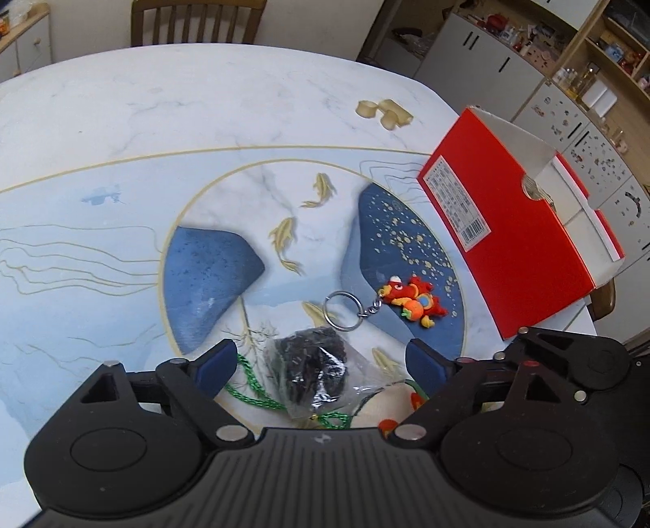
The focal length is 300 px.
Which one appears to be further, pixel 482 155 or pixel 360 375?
pixel 482 155

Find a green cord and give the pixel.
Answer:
(252, 390)

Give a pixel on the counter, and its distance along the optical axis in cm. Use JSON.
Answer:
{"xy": [203, 102], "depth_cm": 28.7}

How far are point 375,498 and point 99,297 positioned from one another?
0.194 metres

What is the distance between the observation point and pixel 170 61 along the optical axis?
0.320m

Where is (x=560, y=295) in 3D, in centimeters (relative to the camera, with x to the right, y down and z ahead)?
(19.7, 2.1, 19.3)

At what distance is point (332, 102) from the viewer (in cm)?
36.7

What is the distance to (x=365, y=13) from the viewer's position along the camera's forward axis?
0.936 metres

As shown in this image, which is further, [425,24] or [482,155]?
[425,24]

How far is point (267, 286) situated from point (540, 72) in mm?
2252

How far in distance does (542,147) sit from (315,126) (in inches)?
13.75

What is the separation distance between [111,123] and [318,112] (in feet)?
0.800

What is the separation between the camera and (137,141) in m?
0.230

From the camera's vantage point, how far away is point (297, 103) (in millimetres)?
339

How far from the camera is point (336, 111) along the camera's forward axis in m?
0.358

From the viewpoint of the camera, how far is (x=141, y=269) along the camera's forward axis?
0.178m

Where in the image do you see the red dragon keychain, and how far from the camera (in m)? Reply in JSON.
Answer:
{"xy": [412, 301], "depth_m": 0.223}

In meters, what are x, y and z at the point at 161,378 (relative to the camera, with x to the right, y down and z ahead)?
(-0.048, 0.033, 0.078)

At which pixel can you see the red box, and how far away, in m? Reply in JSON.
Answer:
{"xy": [508, 244], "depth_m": 0.238}

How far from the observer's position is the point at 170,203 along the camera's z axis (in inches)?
8.28

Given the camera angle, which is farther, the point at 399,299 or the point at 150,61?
the point at 150,61
